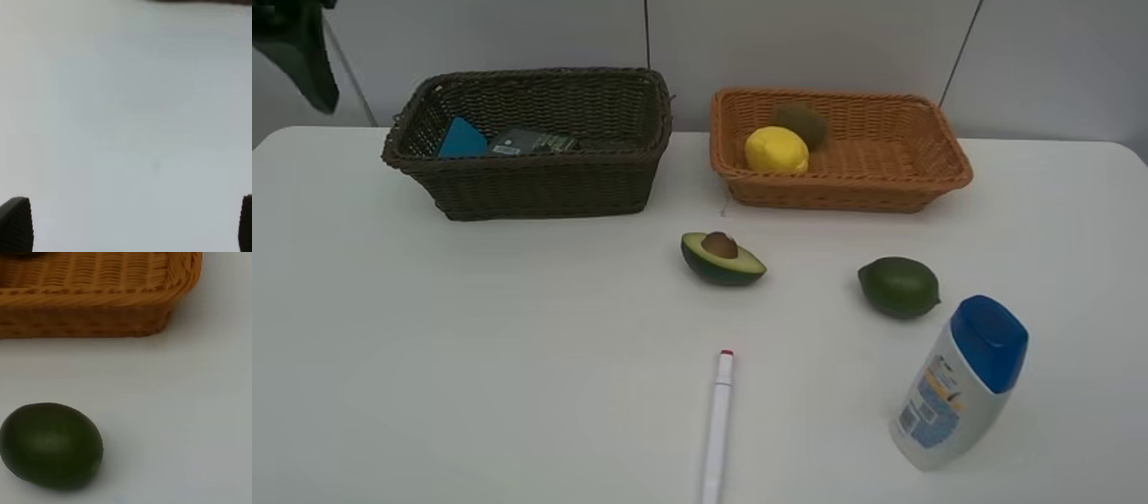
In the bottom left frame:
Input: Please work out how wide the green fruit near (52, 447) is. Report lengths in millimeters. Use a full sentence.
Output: From the image, the width of the green fruit near (52, 447) is estimated at 72 mm.
